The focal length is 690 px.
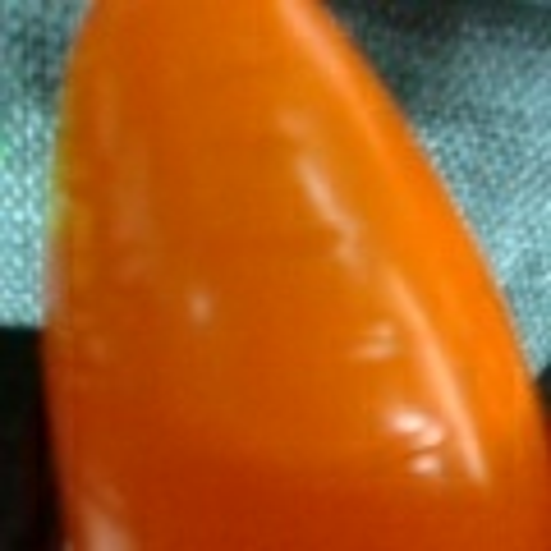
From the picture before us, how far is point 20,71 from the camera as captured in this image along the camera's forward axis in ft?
0.32

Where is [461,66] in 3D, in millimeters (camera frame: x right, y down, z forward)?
(25, -35, 106)

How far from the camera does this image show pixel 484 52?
0.10m

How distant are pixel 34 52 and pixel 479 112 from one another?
2.58 inches

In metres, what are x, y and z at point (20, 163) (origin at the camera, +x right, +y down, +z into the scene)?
(-0.040, -0.019, 0.102)

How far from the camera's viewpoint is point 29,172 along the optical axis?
0.335 feet

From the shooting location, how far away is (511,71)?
0.11 m

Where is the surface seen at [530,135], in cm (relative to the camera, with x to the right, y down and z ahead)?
(3.7, -2.6, 11.1)

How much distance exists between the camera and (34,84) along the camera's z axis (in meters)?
0.10

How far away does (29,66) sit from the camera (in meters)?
0.10

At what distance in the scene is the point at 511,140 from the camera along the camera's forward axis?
111mm

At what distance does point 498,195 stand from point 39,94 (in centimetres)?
7.2

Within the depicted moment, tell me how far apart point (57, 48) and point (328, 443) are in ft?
0.23

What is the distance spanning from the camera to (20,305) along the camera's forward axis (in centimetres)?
11.1

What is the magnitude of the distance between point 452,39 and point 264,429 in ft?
0.24

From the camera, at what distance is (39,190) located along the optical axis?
103mm
